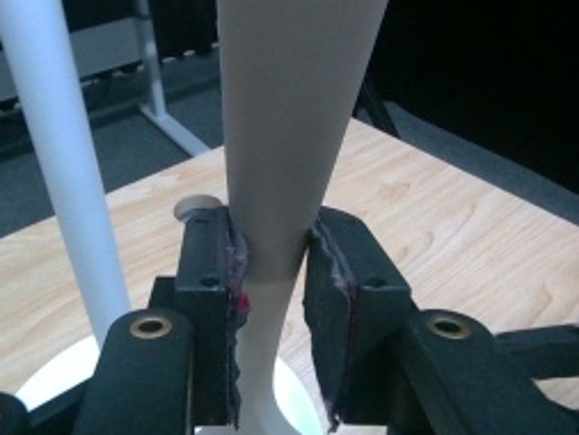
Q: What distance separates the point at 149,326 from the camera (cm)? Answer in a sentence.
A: Along the camera's viewing axis, the point at 149,326 is 7.1 cm out.
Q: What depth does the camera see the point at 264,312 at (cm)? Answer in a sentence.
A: From where the picture was taken, the point at 264,312 is about 11.1 cm away.
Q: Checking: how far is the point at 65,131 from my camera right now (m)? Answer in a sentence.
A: Measured from the camera, the point at 65,131 is 0.154 m away.
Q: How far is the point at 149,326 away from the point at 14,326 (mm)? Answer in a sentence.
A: The point at 149,326 and the point at 14,326 are 365 mm apart.
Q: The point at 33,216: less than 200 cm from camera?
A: Yes.
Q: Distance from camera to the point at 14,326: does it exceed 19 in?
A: No.
